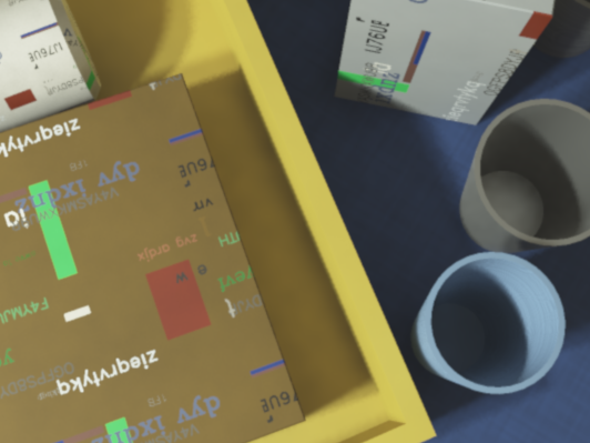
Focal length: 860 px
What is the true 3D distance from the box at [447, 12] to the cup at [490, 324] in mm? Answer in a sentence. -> The cup at [490, 324] lies at a distance from the box at [447, 12] of about 191 mm.
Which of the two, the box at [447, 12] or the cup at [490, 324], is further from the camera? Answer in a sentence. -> Between the cup at [490, 324] and the box at [447, 12], the one that lies farther from the camera is the cup.
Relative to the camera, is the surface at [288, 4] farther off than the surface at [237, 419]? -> Yes.
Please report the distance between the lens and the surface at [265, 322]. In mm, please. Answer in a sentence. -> The range from the camera to the surface at [265, 322] is 463 mm.
